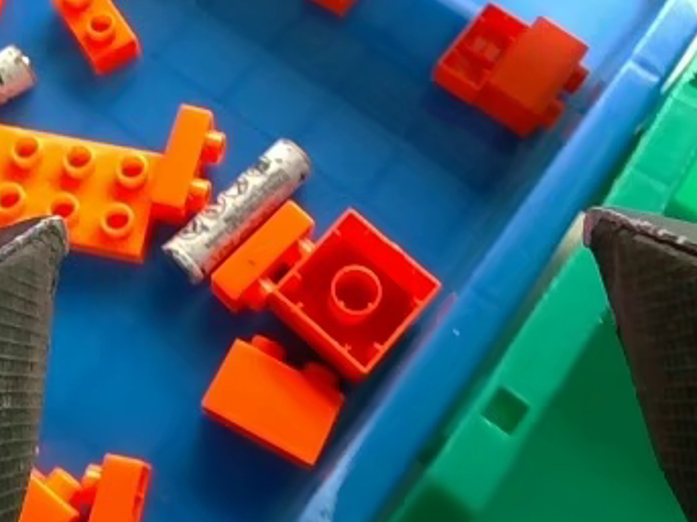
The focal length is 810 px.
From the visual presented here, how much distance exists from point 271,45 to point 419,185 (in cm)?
6.4

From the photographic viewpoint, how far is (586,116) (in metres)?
0.186

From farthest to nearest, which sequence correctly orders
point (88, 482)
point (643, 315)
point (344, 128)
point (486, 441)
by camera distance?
point (344, 128) > point (88, 482) > point (486, 441) > point (643, 315)

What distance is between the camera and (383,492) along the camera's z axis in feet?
0.492

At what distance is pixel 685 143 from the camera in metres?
0.184

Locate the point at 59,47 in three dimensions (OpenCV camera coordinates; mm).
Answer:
(-89, -66, 235)

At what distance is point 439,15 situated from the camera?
9.93 inches

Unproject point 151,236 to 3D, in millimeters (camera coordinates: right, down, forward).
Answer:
(-54, -7, 219)

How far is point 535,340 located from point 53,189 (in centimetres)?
13.1

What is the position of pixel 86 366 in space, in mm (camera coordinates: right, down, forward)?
(-68, 27, 206)

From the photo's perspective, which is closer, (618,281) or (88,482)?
(618,281)

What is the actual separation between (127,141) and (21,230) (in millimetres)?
147

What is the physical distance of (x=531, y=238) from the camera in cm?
17.0

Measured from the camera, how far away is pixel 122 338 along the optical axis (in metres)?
0.209

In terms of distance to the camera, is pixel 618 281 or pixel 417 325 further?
pixel 417 325

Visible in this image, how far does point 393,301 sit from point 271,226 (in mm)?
37

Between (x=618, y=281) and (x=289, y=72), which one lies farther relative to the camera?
(x=289, y=72)

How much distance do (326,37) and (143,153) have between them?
0.230 ft

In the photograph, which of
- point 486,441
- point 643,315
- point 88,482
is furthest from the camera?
point 88,482

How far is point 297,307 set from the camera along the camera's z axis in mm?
201

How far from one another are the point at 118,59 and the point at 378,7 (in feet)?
0.274

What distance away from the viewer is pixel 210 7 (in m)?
0.245

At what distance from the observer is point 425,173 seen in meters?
0.235
